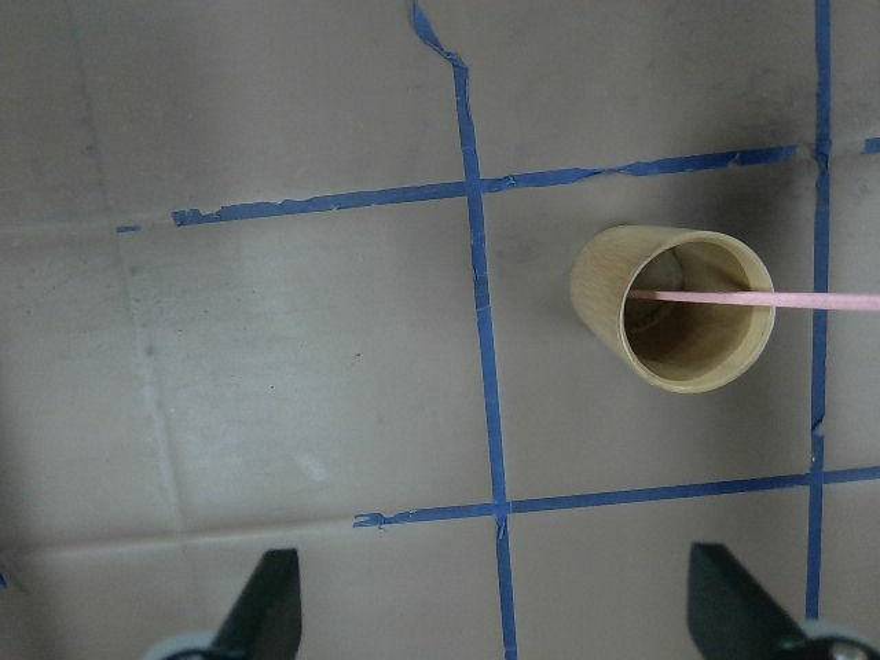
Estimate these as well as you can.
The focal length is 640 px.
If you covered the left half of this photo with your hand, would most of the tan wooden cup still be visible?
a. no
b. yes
b.
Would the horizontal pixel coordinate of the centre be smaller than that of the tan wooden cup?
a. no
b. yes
b.
